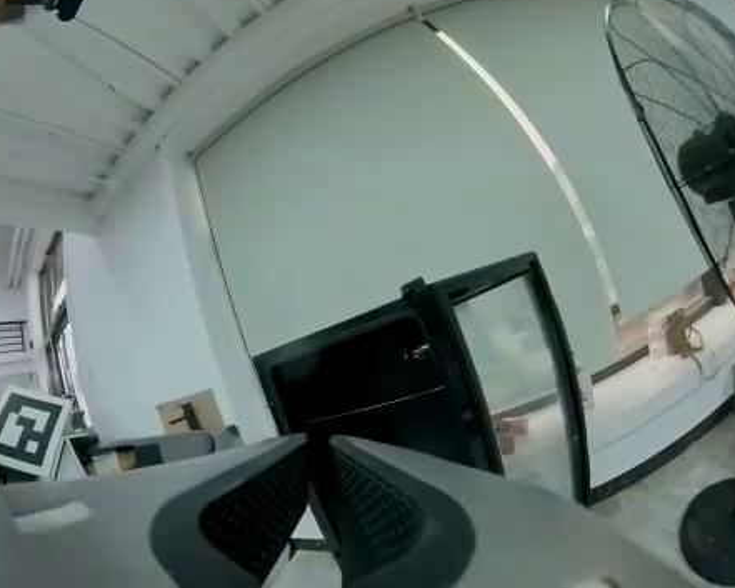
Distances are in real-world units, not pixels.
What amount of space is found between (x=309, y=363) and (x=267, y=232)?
971 millimetres

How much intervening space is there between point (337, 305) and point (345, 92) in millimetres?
1109

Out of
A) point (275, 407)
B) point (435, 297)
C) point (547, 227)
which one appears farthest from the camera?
point (547, 227)

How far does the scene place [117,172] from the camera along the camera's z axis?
125.2cm

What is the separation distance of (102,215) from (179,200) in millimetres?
1184

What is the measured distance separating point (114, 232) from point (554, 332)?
2557mm

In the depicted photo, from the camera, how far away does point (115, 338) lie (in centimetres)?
130.0

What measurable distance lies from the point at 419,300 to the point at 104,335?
2412 mm

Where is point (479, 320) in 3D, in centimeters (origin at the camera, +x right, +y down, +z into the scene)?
(17.5, 3.9, 38.5)

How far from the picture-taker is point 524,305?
475mm

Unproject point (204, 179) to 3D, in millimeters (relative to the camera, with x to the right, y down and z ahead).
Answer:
(-1023, -774, 1359)

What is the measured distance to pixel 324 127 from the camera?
1.163 meters

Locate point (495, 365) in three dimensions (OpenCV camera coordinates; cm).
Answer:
(21.0, 11.1, 38.4)

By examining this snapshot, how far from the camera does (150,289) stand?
46.64 inches

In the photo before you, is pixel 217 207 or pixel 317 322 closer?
pixel 317 322

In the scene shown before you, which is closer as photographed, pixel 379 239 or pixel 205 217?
pixel 379 239

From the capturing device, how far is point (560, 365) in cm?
47.3

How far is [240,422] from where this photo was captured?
3.277ft

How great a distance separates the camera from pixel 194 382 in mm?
1059

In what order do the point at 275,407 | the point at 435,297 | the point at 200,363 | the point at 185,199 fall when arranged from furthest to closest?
the point at 185,199, the point at 200,363, the point at 275,407, the point at 435,297

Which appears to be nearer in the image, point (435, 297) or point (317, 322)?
point (435, 297)

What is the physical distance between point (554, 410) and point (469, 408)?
0.331 meters

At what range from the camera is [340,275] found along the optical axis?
3.643 feet
